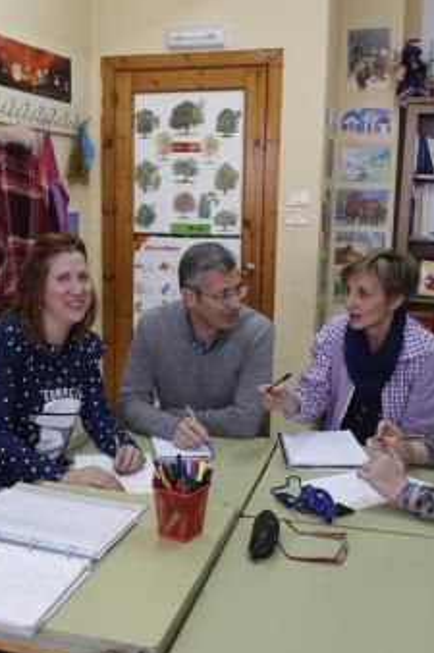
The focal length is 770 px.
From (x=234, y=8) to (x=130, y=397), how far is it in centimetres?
256

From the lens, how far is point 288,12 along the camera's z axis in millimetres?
4069

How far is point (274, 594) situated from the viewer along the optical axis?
138 centimetres

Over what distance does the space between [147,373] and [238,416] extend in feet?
1.16

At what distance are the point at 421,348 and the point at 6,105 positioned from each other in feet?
7.17

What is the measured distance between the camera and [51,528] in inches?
60.0

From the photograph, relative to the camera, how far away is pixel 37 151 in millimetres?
3627

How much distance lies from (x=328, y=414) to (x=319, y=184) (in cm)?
189

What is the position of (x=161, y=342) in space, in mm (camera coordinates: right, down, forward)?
(-185, 55, 2521)

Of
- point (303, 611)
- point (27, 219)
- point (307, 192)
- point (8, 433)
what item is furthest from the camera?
point (307, 192)

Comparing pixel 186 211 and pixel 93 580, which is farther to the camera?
pixel 186 211

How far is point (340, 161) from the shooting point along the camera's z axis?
456 cm

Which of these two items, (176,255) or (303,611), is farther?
(176,255)

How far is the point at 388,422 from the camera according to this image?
228 centimetres

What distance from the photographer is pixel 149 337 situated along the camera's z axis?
8.30 feet

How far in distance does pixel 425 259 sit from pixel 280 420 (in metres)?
1.28

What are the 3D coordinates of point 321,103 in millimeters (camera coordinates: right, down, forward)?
(536, -1151, 4057)

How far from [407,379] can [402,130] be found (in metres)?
2.53

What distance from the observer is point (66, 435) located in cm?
217

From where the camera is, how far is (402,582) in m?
1.44

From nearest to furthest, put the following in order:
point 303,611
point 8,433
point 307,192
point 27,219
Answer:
point 303,611
point 8,433
point 27,219
point 307,192

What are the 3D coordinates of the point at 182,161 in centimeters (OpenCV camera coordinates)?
(-20, -92, 433)

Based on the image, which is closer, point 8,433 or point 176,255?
point 8,433
